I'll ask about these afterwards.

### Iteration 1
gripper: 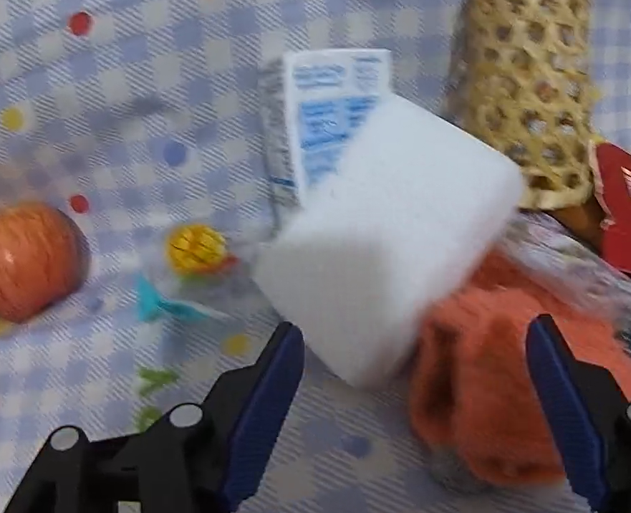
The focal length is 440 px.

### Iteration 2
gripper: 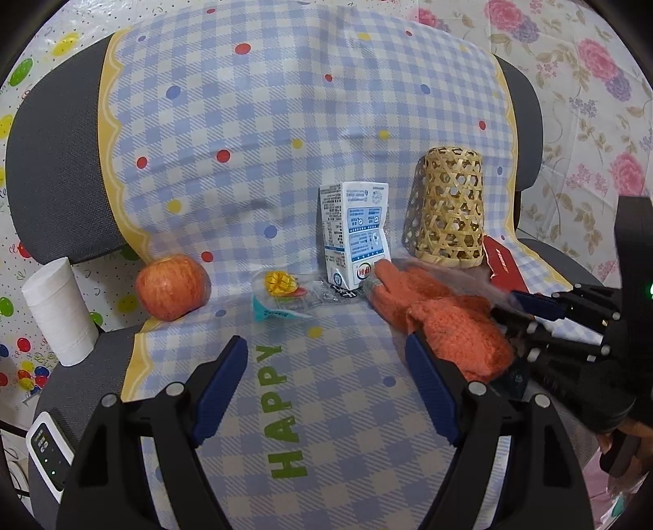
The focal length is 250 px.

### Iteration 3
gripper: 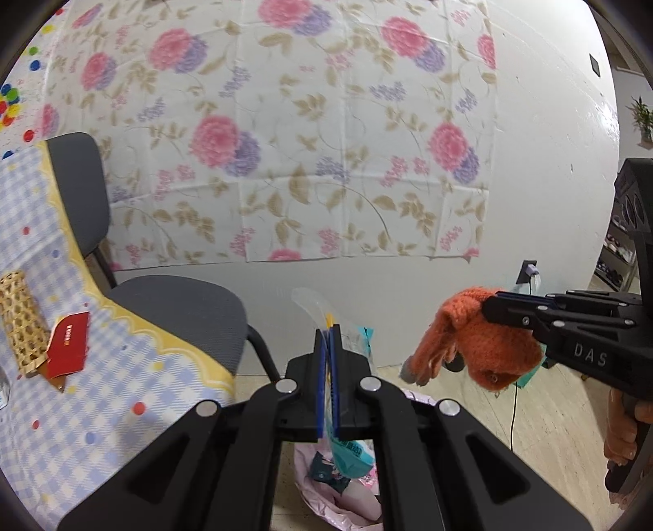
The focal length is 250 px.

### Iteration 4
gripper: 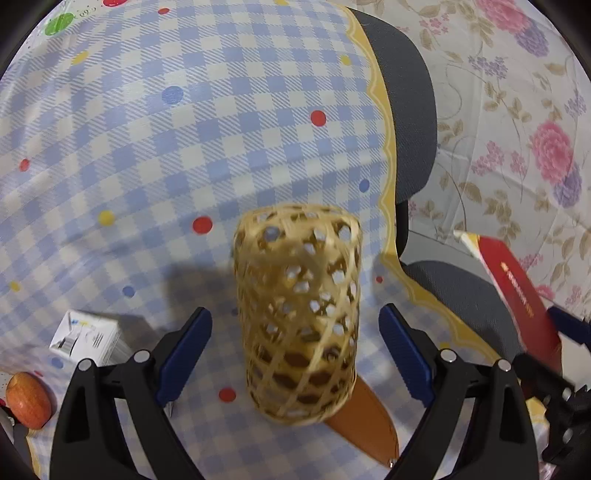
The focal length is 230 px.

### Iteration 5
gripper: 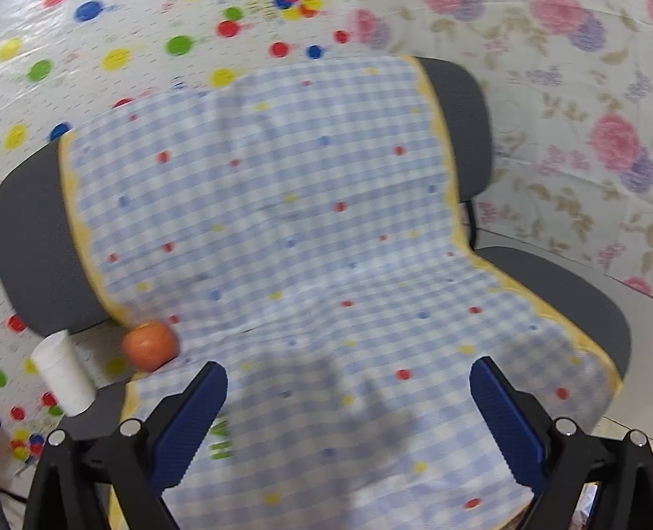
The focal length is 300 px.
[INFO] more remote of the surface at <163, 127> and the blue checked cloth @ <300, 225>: the blue checked cloth @ <300, 225>
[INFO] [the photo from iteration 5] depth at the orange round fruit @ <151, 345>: 0.356 m
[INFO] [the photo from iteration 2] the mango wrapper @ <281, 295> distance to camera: 0.256 m
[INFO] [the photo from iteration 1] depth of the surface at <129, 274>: 0.273 m
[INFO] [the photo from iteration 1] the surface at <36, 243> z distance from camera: 0.227 m
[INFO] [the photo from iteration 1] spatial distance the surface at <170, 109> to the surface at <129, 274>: 0.108 m
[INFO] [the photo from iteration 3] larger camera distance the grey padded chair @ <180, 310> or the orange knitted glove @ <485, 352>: the grey padded chair
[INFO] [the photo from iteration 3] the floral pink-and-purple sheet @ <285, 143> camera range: 0.444 m
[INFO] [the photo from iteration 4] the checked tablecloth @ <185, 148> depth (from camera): 0.129 m
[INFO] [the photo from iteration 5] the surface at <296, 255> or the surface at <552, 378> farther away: the surface at <296, 255>
